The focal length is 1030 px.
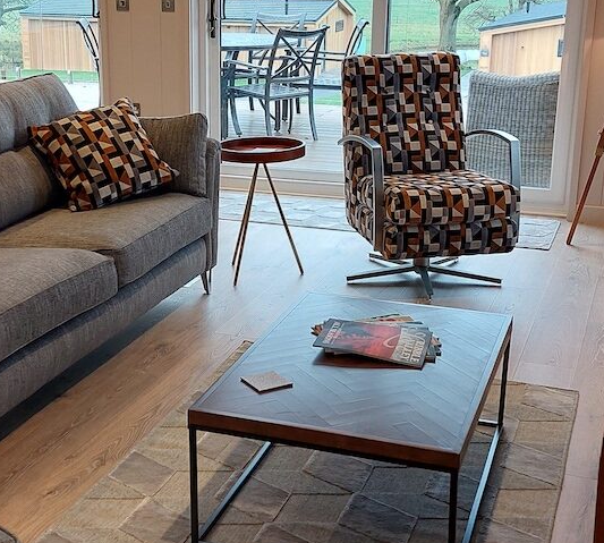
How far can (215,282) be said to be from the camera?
4.54 metres

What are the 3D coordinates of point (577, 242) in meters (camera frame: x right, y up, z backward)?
(1.35, 0.15, -5.25)

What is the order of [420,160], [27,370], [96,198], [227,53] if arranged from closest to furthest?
[27,370], [96,198], [420,160], [227,53]

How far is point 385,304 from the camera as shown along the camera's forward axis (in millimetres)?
3235

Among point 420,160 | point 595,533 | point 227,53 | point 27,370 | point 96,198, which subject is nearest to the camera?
point 595,533

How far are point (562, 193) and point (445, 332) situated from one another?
9.72ft

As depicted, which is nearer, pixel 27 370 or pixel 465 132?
pixel 27 370

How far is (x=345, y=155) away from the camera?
450cm

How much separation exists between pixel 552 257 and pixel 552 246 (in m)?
0.20

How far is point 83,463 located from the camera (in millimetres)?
2927

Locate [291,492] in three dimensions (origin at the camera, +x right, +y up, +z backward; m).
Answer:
(-0.03, -0.59, -2.80)

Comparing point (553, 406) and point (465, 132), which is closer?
point (553, 406)

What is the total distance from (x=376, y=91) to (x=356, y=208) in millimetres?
531

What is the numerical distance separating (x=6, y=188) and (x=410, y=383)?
1.83 metres

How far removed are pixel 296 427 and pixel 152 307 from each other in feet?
5.20

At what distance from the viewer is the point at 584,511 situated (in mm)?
2774

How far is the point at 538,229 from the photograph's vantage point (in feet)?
17.9

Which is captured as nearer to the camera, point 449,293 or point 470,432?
point 470,432

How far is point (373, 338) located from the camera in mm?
2848

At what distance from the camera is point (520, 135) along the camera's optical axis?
5709 millimetres

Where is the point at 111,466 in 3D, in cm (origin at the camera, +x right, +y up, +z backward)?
(-54, -55, -291)

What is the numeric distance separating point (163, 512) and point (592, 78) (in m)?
3.65

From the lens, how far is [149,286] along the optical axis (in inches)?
147
